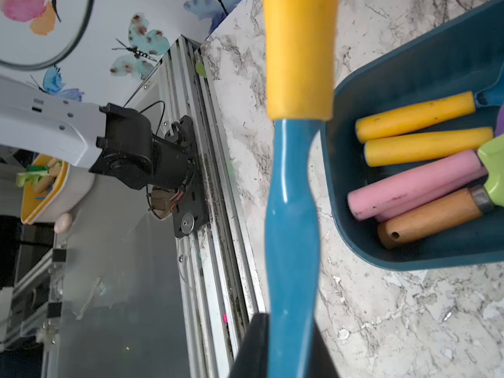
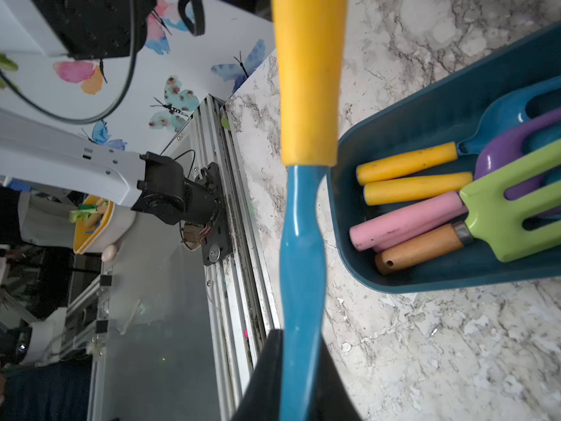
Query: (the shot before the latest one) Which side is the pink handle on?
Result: Right
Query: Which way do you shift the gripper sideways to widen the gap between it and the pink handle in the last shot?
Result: Left
